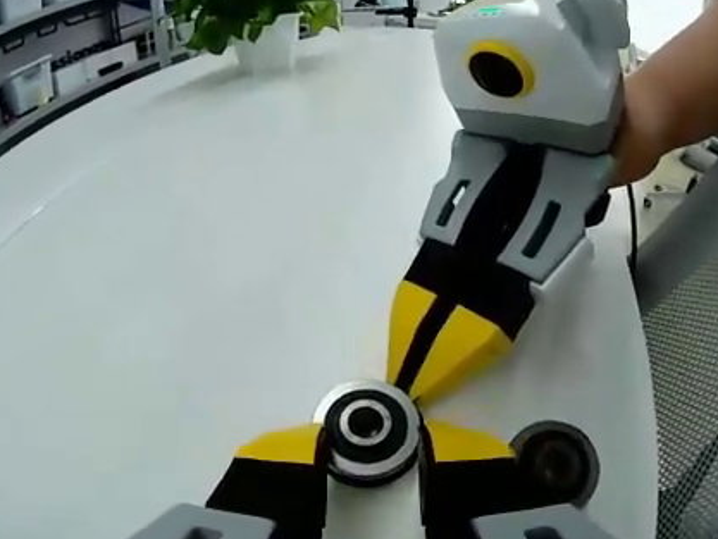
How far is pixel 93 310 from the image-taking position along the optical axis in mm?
195

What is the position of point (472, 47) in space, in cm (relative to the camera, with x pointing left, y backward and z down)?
(-3.9, -10.9, -8.0)

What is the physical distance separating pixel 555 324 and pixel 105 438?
0.25m

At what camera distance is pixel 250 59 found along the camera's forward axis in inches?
25.81

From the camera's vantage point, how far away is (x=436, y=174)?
12.03 inches

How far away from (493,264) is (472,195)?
36 millimetres

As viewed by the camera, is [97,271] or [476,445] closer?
[476,445]

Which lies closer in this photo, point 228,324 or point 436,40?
point 436,40

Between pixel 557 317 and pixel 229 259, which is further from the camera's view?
pixel 229 259

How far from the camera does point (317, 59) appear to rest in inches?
30.31

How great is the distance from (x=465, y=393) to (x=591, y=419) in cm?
6.5

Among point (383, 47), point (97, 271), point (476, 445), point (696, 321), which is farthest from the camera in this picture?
point (383, 47)

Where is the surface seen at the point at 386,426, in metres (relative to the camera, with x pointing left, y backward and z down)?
(-0.009, -0.126, 0.058)

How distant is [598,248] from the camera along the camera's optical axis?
228 millimetres

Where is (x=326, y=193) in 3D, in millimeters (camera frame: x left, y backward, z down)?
(27, -286, -60)

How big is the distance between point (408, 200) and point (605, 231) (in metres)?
0.16

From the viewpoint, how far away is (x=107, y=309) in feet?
0.65

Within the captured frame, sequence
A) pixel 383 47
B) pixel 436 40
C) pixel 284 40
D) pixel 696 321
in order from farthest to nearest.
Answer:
pixel 383 47
pixel 284 40
pixel 696 321
pixel 436 40

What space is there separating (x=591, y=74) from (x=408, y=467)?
16.2cm

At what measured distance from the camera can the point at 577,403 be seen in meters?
0.14

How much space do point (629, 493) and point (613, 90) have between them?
0.565 ft

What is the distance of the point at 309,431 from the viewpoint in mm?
104

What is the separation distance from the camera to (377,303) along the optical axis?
7.81 inches
